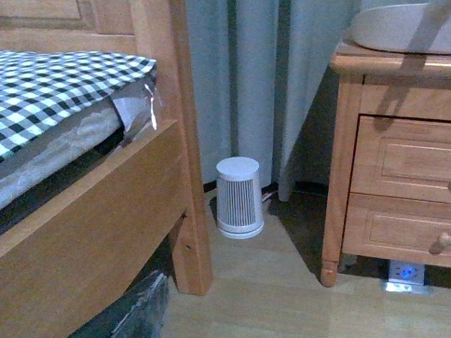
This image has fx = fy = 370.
Query: how far till the fingertips are even with the black-and-white checked cloth at pixel (33, 88)
In centimetres, please. Just the number.
Result: 29.2
Query: Estimate how far the black-and-white checked cloth at pixel (33, 88) sits to the left or right of the gripper tips. In centimetres, please.
Result: left by 25.0
